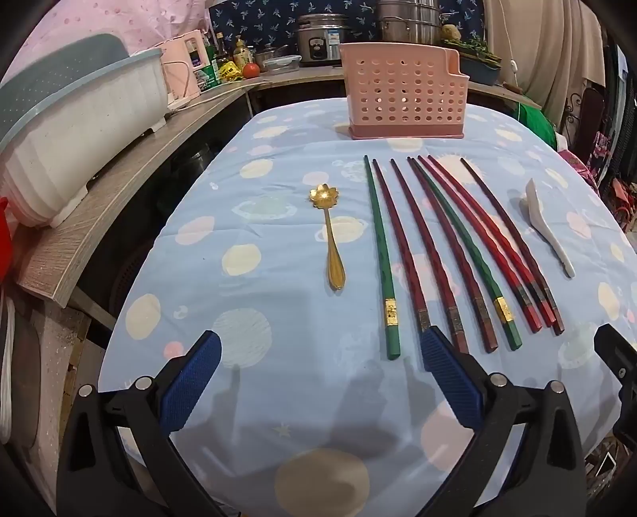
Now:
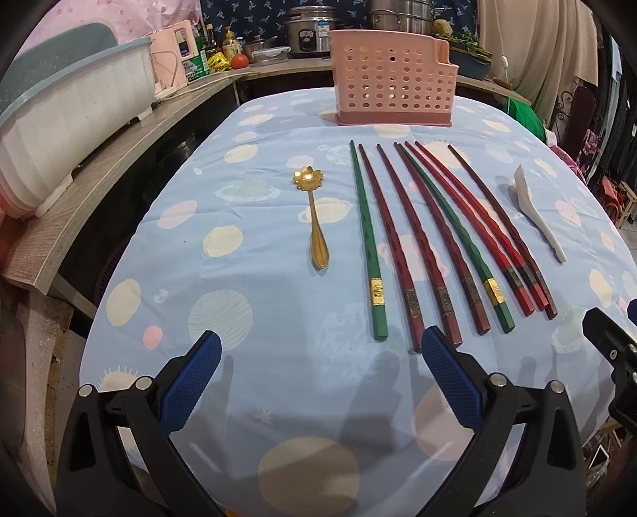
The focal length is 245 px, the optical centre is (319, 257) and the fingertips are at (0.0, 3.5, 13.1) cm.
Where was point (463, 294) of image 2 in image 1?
[473, 313]
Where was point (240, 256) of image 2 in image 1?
[259, 275]
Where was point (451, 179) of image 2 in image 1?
[464, 195]
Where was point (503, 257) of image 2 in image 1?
[512, 274]
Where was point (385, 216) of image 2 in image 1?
[399, 235]
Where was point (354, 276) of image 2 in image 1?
[369, 297]
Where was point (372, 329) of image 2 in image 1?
[385, 348]
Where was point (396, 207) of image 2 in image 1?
[410, 225]
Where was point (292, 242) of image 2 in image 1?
[309, 262]
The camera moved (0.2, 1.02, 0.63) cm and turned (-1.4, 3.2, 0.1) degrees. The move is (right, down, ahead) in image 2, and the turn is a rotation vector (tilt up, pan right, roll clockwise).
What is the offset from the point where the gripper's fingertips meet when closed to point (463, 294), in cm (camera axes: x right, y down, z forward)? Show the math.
In image 1: (473, 313)
Lens distortion: too large to triangulate
Estimated depth ≈ 14.2 cm
Right of the camera ≈ 9.6 cm
Down from the camera ≈ 2.4 cm
From the fingertips = (right, down, depth) − fingertips = (9.6, 2.4, 14.2) − (0.0, 3.5, 13.1) = (9.6, -1.1, 1.1) cm
Is that point where the fingertips would close? no
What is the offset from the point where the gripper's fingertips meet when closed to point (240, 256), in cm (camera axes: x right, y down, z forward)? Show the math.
In image 1: (259, 275)
Lens distortion: small
Without the rotation = (259, 275) rotated by (1.4, -3.2, -0.1) degrees = (244, 269)
Parallax in y = 269 − 256 = 13 px
Pixels from centre = 269 − 257 = 12 px
Depth = (focal length × move down − pixels from centre × move ahead) / parallax = (245 × 1.02 − 12 × 0.63) / 13 = (249.9 − 7.56) / 13 = 242.34 / 13 = 18.6 cm
Right of the camera ≈ -6.2 cm
Down from the camera ≈ -0.1 cm
From the fingertips = (right, down, depth) − fingertips = (-6.2, -0.1, 18.6) − (0.0, 3.5, 13.1) = (-6.2, -3.6, 5.5) cm
Is that point where the fingertips would close? no
